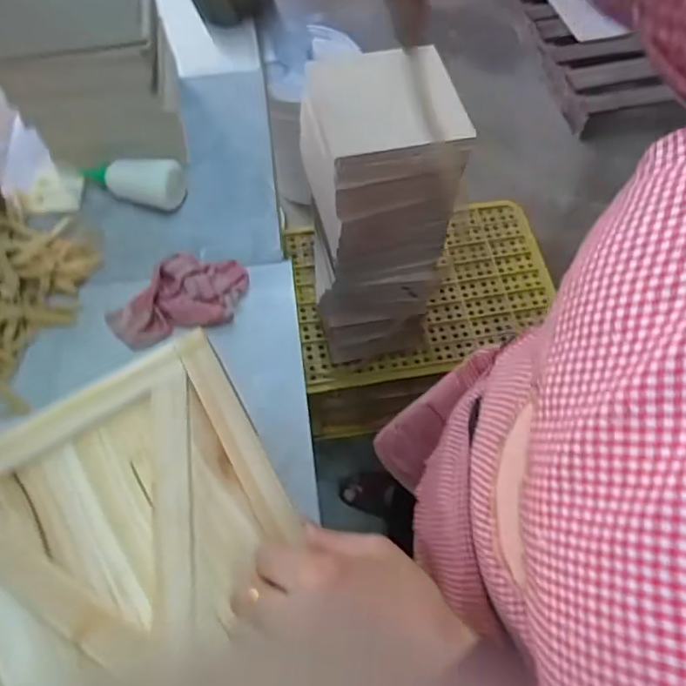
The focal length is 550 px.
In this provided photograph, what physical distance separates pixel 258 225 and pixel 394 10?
49.4 centimetres

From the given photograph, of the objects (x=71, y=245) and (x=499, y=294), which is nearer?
(x=71, y=245)

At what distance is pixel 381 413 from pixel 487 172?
0.996 m

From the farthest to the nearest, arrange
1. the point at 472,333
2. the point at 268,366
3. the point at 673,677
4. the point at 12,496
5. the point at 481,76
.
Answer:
the point at 481,76 > the point at 472,333 > the point at 268,366 > the point at 12,496 > the point at 673,677

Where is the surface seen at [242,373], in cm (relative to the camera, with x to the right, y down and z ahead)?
(-12.2, 3.7, 66.4)

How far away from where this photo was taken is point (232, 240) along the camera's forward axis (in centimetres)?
76.1

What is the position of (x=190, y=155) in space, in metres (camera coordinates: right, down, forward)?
(-0.223, -0.274, 0.800)

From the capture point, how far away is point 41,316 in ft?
2.254

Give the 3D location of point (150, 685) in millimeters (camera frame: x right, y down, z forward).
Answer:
(-112, 199, 318)

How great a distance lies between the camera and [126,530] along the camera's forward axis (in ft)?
1.206

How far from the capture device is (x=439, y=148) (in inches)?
25.69

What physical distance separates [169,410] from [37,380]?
0.367m

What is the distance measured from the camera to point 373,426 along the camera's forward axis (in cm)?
133.4

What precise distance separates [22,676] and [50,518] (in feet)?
0.300

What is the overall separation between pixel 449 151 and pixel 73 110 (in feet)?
1.638

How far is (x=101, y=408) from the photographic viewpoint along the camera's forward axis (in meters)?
0.389

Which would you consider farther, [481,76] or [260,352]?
[481,76]

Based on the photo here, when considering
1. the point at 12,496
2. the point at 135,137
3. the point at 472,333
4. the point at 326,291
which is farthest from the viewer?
the point at 472,333

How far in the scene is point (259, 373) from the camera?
672 mm

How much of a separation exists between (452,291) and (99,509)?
940 millimetres

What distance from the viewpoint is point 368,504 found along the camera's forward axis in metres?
1.253

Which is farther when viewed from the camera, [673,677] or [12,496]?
[12,496]

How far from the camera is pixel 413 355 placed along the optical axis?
111.4 centimetres
